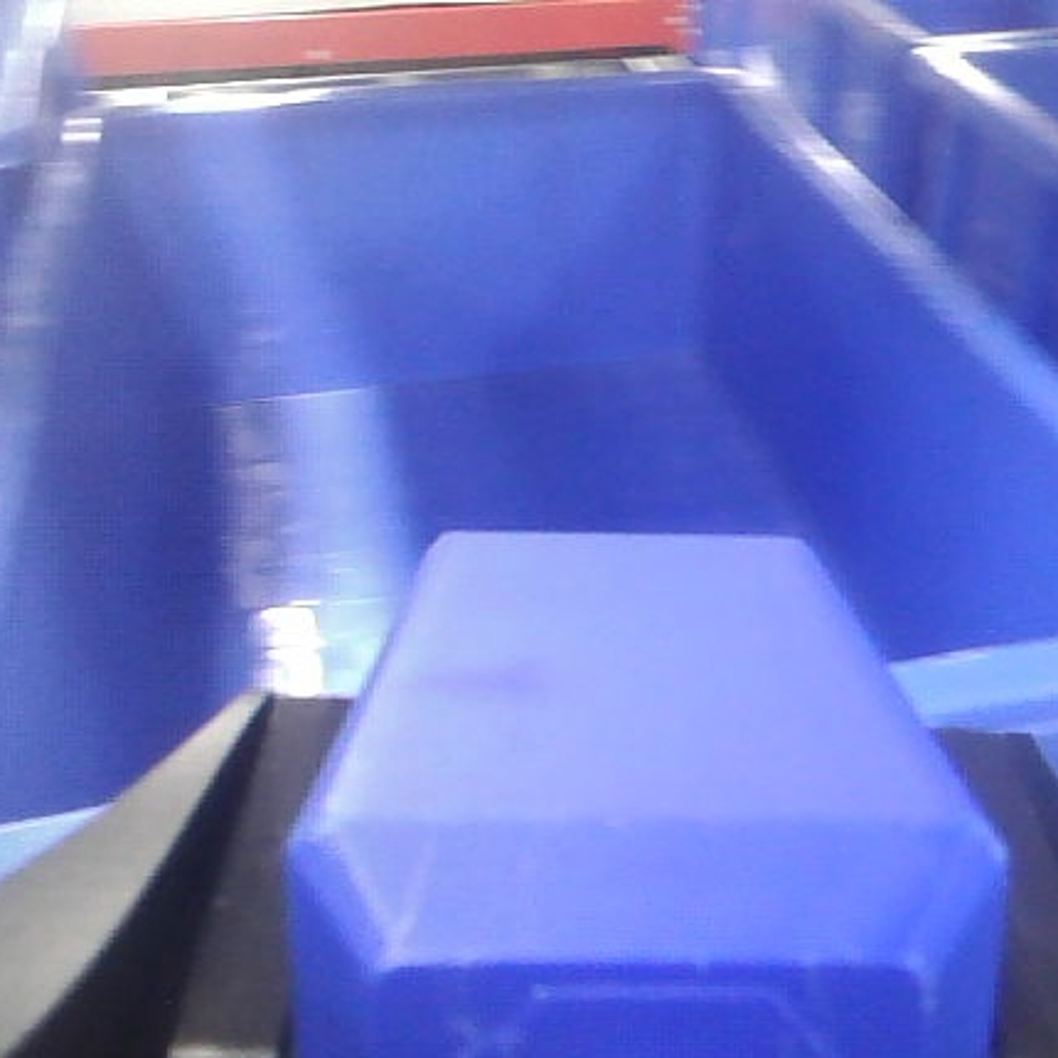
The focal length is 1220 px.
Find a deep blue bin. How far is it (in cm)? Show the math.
Position in the image: (643, 855)
Endpoints: (289, 857), (1002, 857)
Span in pixels = 1002 - 289 = 713 px
True span ~ 4.2 cm
Distance from the camera = focal length * true span / span in pixels = 1220 * 4.2 / 713 = 7.2 cm
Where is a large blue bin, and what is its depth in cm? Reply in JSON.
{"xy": [326, 330], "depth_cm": 68.6}
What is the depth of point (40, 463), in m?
0.396
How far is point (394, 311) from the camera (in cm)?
69.0
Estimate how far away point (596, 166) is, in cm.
67.3
